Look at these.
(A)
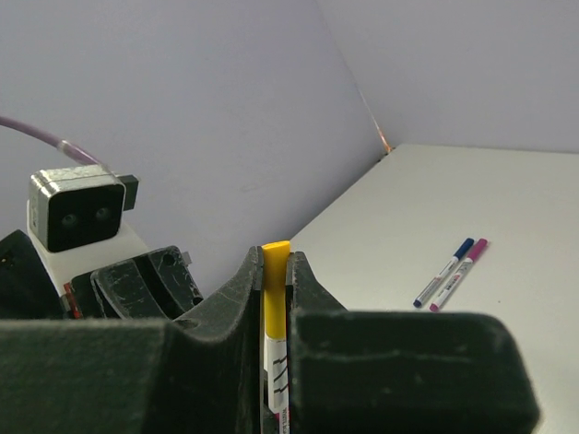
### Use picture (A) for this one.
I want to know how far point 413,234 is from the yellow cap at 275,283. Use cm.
55.9 cm

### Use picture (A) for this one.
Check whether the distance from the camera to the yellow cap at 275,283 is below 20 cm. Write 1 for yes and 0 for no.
1

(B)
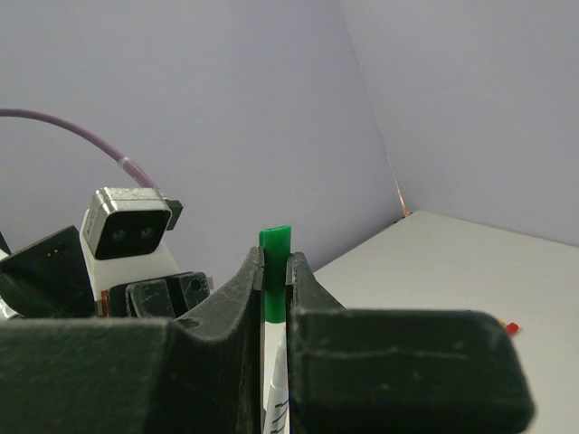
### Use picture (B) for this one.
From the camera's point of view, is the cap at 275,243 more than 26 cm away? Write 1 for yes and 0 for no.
0

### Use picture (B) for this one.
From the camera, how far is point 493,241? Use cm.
It's roughly 72.0 cm from the lens.

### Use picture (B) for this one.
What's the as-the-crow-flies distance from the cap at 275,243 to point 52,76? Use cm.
69.8 cm

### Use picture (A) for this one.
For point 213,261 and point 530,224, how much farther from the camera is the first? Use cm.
Roughly 29.7 cm.

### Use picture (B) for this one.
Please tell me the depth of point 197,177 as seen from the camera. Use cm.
Its depth is about 76.4 cm.

